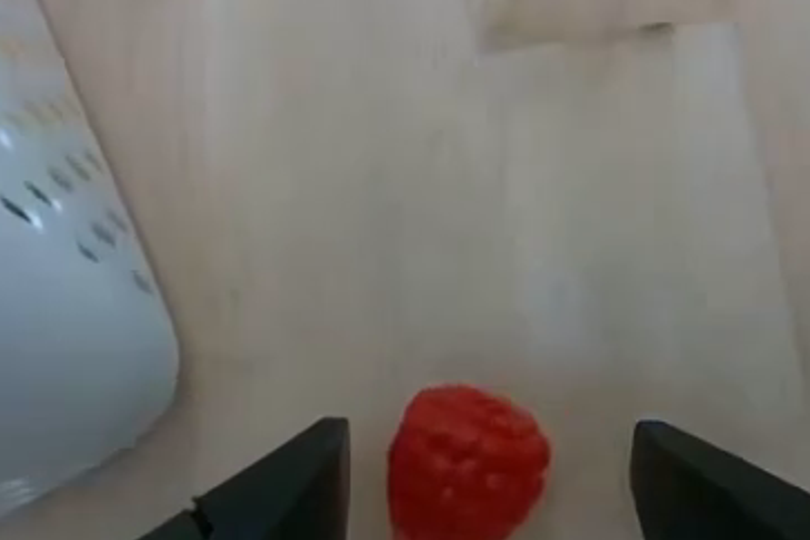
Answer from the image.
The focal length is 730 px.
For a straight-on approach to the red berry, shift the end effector 0.3 centimetres left and 1.2 centimetres down.
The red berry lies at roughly 13.0 centimetres from the camera.
